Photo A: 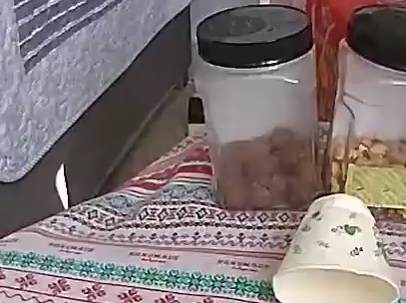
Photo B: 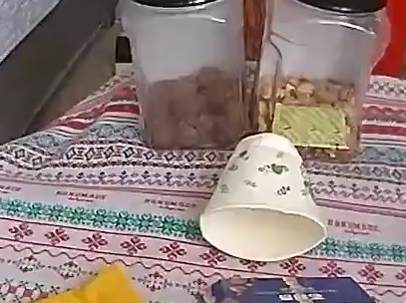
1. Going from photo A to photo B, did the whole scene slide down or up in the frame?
up
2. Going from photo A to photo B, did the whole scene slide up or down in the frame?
up
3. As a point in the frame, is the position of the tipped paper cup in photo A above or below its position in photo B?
below
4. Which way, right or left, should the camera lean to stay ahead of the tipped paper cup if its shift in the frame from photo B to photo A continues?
right
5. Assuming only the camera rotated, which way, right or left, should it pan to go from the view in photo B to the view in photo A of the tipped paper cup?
left
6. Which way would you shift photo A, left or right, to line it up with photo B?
left
